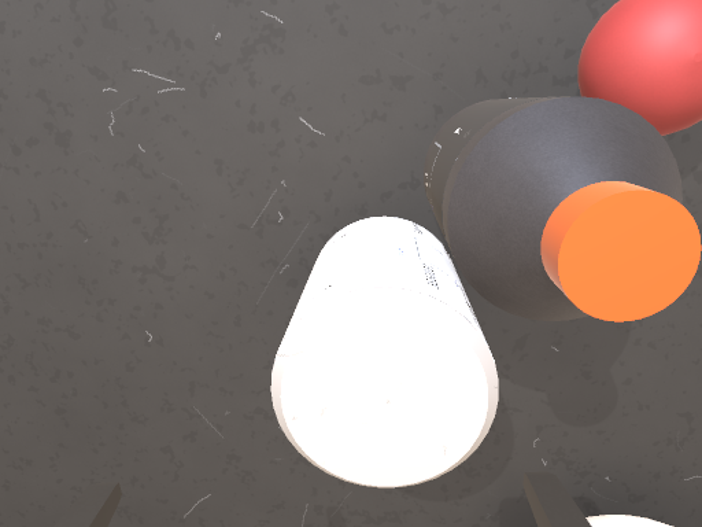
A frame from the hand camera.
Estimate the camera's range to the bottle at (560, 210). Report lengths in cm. 11.9 cm, roughly.
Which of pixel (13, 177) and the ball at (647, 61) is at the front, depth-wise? The ball at (647, 61) is closer to the camera.
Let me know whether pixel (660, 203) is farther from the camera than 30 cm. No
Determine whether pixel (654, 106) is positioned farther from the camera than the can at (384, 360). Yes
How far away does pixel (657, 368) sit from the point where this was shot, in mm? 272 mm, roughly.
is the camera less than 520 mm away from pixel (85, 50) Yes
